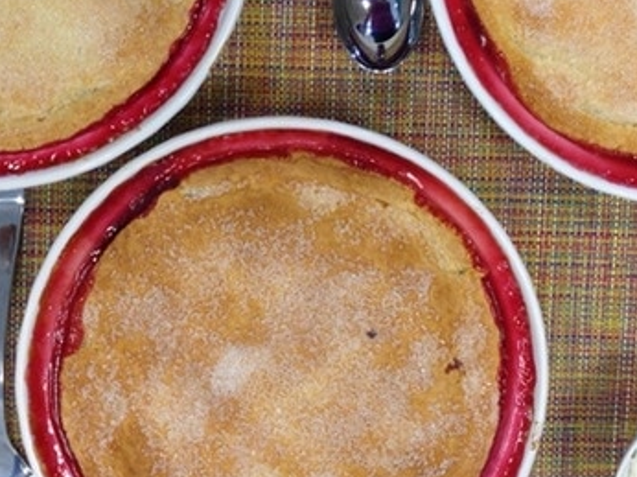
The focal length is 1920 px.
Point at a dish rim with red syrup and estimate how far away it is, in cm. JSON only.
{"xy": [127, 207], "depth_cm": 100.6}
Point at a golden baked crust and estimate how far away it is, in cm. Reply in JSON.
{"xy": [280, 378], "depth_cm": 100.0}
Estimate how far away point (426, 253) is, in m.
1.00
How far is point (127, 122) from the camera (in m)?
0.99
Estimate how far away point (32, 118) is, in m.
0.99
